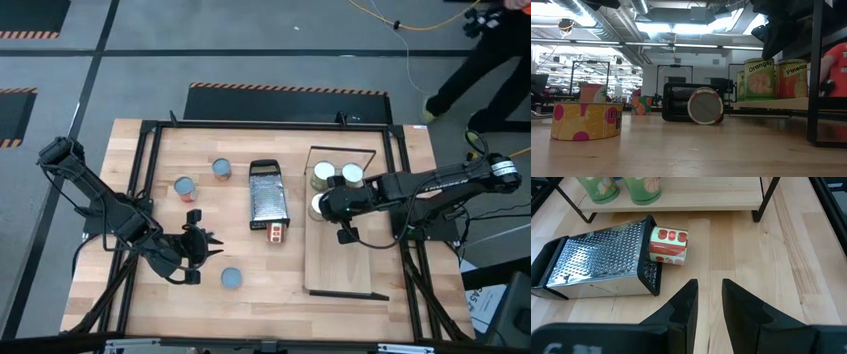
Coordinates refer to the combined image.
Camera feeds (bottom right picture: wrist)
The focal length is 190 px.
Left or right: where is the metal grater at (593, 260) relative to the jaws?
Left, no doubt.
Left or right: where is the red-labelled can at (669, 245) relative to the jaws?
Left, no doubt.
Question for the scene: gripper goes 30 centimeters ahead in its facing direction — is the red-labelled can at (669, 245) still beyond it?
No
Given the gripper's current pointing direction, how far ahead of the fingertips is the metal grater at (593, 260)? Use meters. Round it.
I'd say 0.18 meters.
